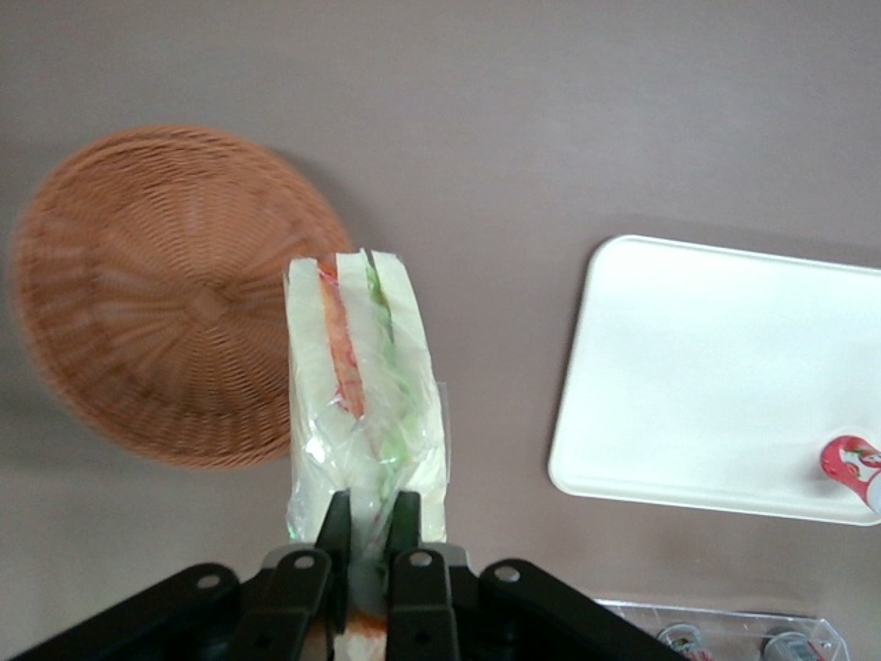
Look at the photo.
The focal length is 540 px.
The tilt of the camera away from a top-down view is 15°.
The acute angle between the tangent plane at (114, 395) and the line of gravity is 31°.
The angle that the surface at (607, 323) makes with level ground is 1°.
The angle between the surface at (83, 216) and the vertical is 37°.
